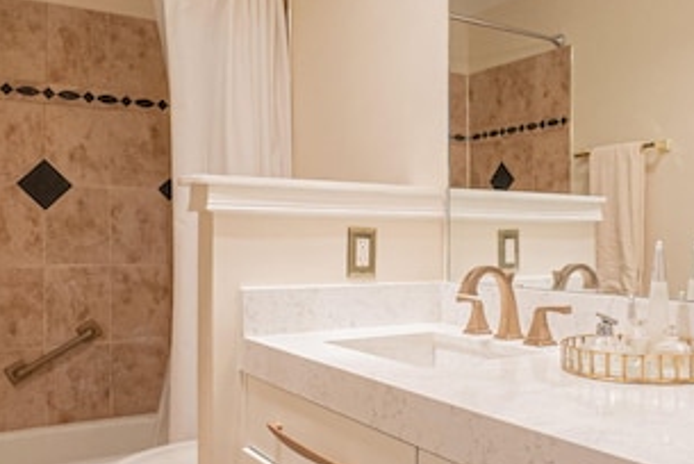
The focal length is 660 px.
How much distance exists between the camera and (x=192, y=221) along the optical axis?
2372 mm

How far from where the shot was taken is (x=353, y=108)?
7.53ft

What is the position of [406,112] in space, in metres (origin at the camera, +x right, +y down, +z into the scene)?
(0.19, -0.37, 2.00)

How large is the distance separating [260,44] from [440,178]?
1143mm

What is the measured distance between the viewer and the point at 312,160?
259cm

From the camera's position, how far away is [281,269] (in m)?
1.66

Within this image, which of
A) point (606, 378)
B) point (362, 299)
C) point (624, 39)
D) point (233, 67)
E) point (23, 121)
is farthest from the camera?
point (23, 121)

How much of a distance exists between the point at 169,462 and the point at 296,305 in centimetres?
80

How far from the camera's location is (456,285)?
180cm

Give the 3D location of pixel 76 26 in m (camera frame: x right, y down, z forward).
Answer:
(-1.24, -0.96, 3.24)

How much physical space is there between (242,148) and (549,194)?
139 centimetres

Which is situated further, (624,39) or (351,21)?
(351,21)

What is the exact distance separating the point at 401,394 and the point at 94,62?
9.25 feet

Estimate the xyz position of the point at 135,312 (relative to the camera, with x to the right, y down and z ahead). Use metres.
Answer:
(-1.00, 0.39, 3.35)

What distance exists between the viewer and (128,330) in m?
3.34

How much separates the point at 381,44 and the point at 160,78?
167cm

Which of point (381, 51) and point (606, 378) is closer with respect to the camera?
point (606, 378)

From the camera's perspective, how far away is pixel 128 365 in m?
3.33

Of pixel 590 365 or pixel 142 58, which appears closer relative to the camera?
pixel 590 365

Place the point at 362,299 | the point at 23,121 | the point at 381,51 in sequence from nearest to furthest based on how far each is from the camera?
1. the point at 362,299
2. the point at 381,51
3. the point at 23,121

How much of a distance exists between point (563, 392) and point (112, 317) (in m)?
2.75

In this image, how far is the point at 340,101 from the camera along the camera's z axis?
238cm

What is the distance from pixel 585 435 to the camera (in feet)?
2.37
